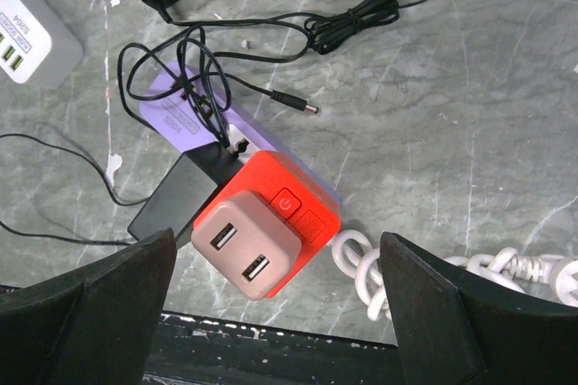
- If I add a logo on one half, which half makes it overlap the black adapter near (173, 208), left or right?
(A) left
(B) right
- A
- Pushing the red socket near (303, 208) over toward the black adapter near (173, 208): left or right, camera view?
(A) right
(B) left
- B
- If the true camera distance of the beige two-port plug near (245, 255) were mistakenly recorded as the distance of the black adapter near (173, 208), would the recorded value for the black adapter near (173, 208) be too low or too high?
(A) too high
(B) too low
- B
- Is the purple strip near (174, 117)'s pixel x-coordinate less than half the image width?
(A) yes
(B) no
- A
